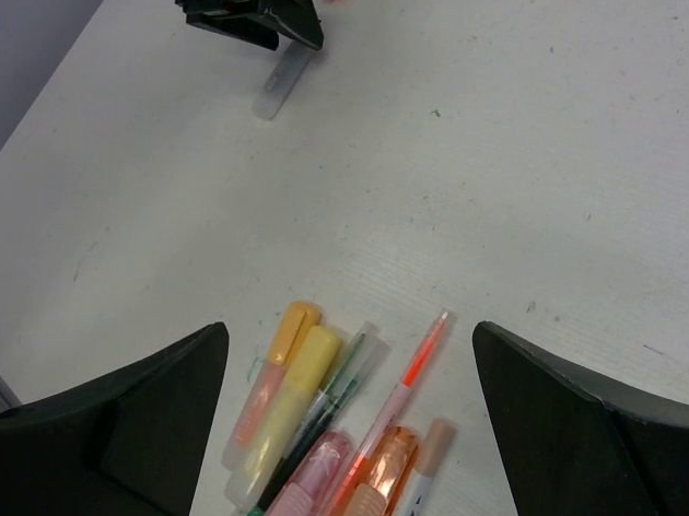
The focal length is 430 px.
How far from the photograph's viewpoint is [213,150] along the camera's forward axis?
0.395 m

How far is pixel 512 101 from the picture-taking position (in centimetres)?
29.8

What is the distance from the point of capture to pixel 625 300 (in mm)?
232

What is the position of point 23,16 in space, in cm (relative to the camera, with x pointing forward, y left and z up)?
(55.2, 40.5, 30.4)

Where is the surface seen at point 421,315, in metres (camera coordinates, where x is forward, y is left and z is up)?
(0.272, -0.049, -0.036)

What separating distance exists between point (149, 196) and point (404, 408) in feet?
1.006

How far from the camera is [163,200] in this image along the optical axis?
0.399 metres

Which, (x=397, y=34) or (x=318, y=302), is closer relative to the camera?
(x=318, y=302)

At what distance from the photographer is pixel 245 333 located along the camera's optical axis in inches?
12.50

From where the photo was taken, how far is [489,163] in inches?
11.37

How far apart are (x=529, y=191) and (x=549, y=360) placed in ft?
0.638

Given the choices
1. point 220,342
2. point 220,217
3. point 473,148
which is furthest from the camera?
point 220,217

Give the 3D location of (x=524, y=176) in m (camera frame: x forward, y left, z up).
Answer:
(0.277, -0.117, 0.053)

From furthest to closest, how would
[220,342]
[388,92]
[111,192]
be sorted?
[111,192], [388,92], [220,342]

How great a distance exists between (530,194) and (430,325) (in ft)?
0.345

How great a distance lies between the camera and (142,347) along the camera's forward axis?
351mm

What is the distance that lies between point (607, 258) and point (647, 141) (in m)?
0.079

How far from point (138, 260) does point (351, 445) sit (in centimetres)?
25.3

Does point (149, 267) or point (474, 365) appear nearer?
point (474, 365)

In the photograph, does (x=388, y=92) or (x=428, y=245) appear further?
(x=388, y=92)

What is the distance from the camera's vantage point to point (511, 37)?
31.5cm

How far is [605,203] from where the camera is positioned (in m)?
0.252

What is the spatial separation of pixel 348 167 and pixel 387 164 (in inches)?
1.24
